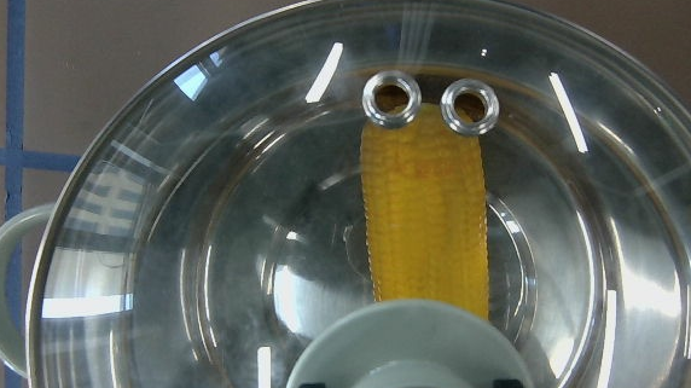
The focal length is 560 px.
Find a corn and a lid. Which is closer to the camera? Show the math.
Corn: at (421, 171), depth ≈ 21.4 cm
Lid: at (203, 249), depth ≈ 23.6 cm
Comparison: 21.4 < 23.6
Answer: corn
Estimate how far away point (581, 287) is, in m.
0.26
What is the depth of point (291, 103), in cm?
19.9
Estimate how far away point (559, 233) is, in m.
0.26
